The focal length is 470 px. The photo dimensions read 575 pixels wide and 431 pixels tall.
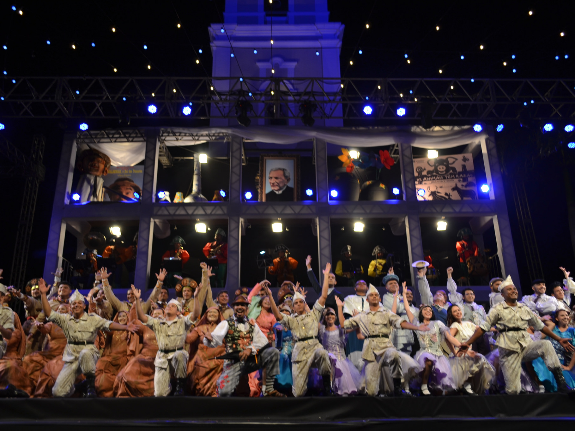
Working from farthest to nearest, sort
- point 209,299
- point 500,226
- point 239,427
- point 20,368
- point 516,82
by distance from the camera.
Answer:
point 516,82 → point 500,226 → point 209,299 → point 20,368 → point 239,427

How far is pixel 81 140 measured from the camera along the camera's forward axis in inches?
500

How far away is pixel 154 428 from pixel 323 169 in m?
8.54

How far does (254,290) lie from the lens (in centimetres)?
732

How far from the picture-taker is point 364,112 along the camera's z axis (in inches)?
447

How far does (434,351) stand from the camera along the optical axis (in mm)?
6086

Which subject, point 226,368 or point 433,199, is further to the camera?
point 433,199

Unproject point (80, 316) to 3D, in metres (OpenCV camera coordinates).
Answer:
(-2.69, 1.31, 6.11)

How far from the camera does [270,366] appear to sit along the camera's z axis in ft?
19.1

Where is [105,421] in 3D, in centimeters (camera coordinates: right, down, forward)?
(-208, 235, 537)

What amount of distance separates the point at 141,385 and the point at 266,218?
22.9 feet

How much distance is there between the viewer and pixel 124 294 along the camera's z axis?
11104 mm

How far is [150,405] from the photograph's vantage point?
555 centimetres

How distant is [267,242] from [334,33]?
276 inches

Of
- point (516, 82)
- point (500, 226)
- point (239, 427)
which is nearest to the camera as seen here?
point (239, 427)

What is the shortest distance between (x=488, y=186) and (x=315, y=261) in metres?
5.01

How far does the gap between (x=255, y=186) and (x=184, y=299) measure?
6416 millimetres

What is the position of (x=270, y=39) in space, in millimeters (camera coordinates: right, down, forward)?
(-558, -5687, 15297)

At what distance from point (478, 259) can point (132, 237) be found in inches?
368

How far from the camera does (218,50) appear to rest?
15.0 meters

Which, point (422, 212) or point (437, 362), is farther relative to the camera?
point (422, 212)

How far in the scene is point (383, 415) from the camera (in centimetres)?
554

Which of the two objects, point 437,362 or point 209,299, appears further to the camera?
point 209,299
